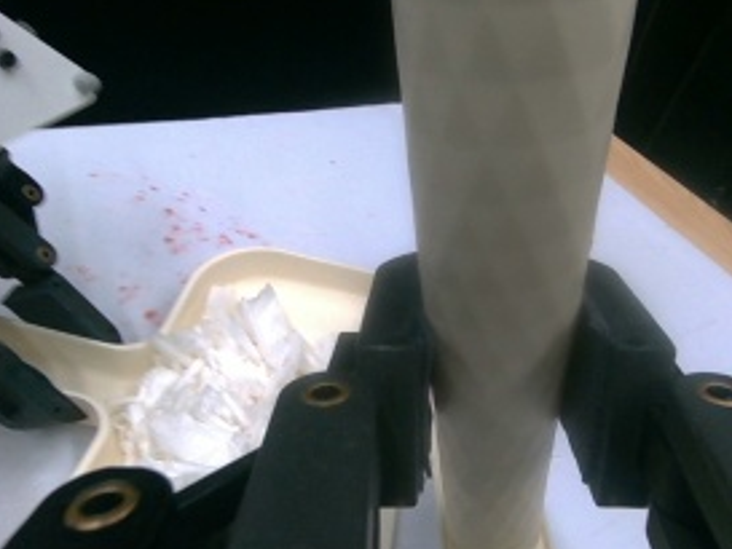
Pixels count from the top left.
The z-distance from the camera to the spot at (x=170, y=274) is 11.4 inches.
The z-distance from the camera to the spot at (x=441, y=145) is 2.6 inches.
The z-distance from the camera to the spot at (x=583, y=178) is 2.6 inches.
The z-distance from the camera to the spot at (x=223, y=443) is 8.6 inches.
The z-distance from the camera to the spot at (x=151, y=220) is 12.6 inches.
